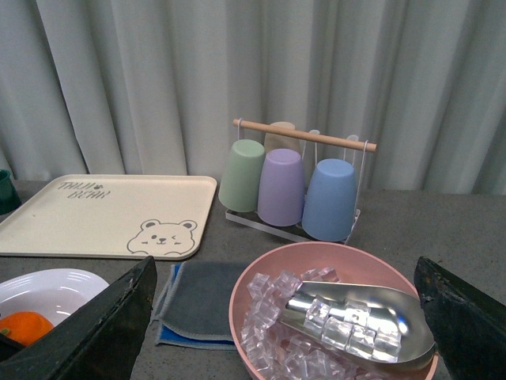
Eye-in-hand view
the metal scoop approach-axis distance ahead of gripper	13.5 cm
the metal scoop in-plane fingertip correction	Right: 13.0 cm / down: 18.2 cm
